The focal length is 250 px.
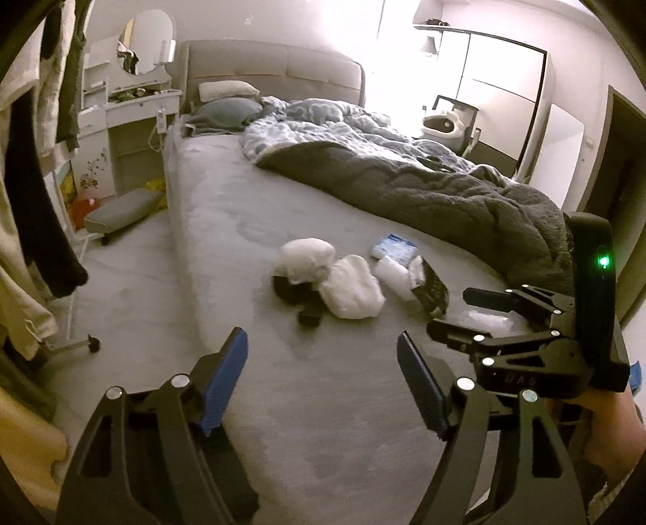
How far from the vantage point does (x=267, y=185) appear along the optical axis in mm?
511

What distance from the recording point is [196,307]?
28.9cm

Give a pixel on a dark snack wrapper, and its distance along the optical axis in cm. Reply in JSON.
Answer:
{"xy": [432, 286], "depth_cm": 26.3}

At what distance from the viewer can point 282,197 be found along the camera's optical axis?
47.4 cm

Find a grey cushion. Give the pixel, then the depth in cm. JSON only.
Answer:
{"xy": [121, 209], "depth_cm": 95.0}

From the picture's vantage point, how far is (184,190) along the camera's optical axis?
518mm

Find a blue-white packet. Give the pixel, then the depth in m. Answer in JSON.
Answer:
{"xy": [394, 247], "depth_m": 0.362}

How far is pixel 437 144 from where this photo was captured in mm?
1162

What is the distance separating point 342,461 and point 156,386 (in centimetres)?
61.7

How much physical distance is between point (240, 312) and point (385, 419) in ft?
0.60

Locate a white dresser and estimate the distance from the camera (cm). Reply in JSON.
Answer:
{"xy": [134, 121], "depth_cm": 95.9}

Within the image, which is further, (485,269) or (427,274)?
(485,269)

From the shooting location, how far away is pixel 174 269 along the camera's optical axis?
85.5cm

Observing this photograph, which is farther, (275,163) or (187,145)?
(187,145)

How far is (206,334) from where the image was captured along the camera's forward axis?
0.826ft

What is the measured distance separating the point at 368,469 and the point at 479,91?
8.196 ft

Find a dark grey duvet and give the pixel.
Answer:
[423,190]

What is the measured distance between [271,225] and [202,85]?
1.40m

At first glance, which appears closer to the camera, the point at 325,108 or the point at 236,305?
the point at 236,305

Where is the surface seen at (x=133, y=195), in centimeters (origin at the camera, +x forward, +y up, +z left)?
(108.3, 41.4, 107.7)

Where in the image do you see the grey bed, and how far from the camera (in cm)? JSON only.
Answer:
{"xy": [227, 209], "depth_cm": 41.9}

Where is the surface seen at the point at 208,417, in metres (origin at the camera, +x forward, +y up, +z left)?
(0.065, -0.050, 0.037)

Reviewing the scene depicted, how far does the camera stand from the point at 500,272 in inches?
14.51
